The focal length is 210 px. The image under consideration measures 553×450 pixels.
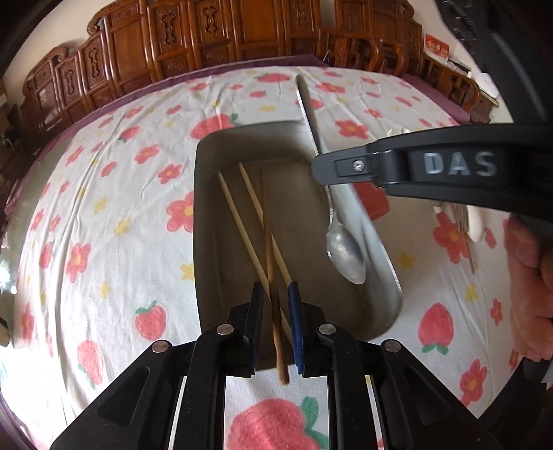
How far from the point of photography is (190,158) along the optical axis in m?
0.251

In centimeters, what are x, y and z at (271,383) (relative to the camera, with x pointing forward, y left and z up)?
(13.3, 0.3, -11.1)

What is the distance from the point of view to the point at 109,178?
0.244 meters

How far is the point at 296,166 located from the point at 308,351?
0.682 feet

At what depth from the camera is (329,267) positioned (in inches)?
7.05

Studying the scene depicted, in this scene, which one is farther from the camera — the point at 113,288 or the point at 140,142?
the point at 140,142

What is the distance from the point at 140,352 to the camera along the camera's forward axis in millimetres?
137

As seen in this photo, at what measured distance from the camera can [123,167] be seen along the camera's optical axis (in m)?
0.254

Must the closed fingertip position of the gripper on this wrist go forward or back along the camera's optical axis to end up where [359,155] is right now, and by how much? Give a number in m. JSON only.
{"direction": "back", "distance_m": 0.041}

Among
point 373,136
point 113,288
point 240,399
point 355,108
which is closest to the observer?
point 240,399

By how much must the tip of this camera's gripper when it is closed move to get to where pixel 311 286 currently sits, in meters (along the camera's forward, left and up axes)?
(0.040, -0.029, -0.007)

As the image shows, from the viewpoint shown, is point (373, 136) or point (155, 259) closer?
point (155, 259)

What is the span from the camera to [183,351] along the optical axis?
0.229 feet

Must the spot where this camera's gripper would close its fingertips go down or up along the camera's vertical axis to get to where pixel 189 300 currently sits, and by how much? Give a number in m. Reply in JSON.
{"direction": "down", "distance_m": 0.020}

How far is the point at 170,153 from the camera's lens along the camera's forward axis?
0.853 ft

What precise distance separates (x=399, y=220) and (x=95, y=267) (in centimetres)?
34.5

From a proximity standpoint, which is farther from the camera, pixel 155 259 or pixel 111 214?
pixel 111 214

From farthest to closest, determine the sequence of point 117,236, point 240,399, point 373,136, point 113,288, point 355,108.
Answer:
point 355,108, point 373,136, point 117,236, point 113,288, point 240,399

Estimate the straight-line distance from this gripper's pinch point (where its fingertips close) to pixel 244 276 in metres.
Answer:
0.052

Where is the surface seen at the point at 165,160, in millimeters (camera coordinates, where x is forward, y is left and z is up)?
(254, 155, 105)

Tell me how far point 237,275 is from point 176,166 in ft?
0.562

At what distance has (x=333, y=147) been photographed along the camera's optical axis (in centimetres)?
25.9

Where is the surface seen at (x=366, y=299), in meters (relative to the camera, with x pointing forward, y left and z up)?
(0.162, -0.076, -0.053)

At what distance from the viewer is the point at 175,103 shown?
35.0 centimetres

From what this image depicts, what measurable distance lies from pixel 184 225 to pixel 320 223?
0.135 m

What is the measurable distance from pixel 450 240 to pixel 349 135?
20.1 centimetres

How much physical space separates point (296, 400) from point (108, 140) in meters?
0.514
